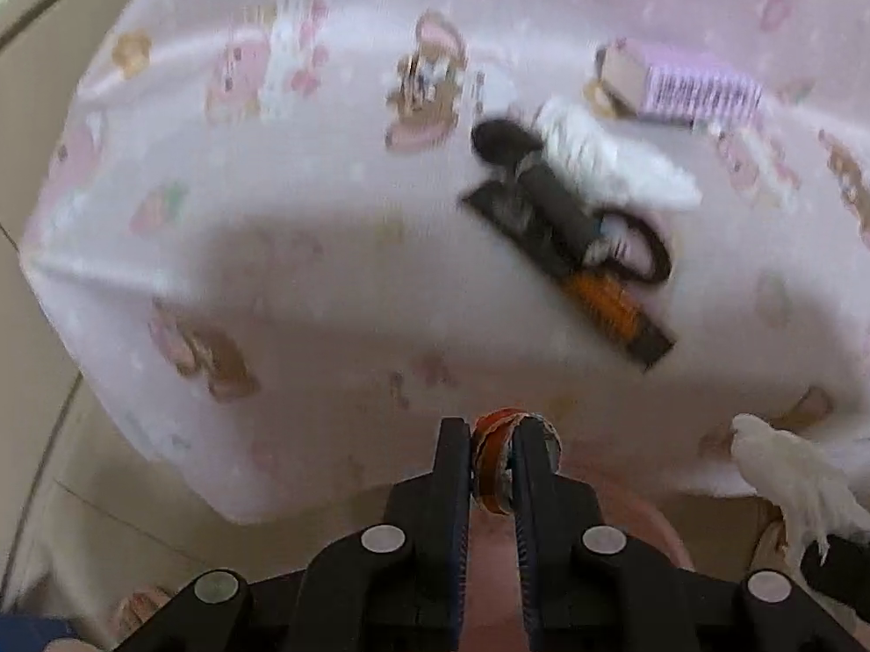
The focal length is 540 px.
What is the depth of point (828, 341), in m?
0.211
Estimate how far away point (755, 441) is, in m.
0.144
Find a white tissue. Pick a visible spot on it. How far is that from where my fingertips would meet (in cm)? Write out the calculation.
Where the fingertips would meet: pixel (483, 436), depth ≈ 13.1 cm
White tissue: pixel (611, 171), depth ≈ 21.9 cm
Ahead = object depth − fingertip depth = 21.9 − 13.1 = 8.8 cm
Right of the fingertips ≈ 5.4 cm
Down from the fingertips ≈ -8.7 cm
Distance = √(ahead² + right² + down²) = √(8.8² + 5.4² + (-8.7)²) = 13.5 cm
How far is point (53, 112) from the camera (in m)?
0.347
